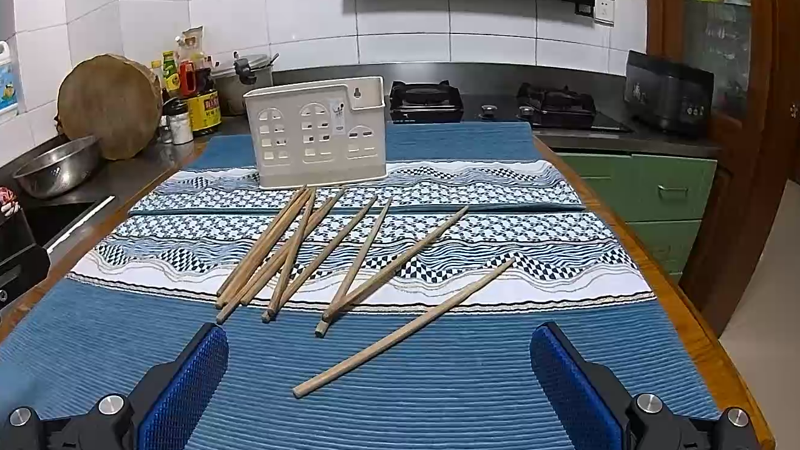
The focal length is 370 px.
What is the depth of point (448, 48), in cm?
121.7
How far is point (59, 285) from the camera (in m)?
0.342
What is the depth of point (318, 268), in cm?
36.5
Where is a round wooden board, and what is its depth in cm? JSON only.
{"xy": [108, 97], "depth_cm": 77.4}
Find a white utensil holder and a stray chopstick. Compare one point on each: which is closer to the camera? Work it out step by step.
White utensil holder: at (314, 132), depth ~ 49.8 cm
Stray chopstick: at (351, 363), depth ~ 25.3 cm
Depths: 25.3 < 49.8
Answer: stray chopstick
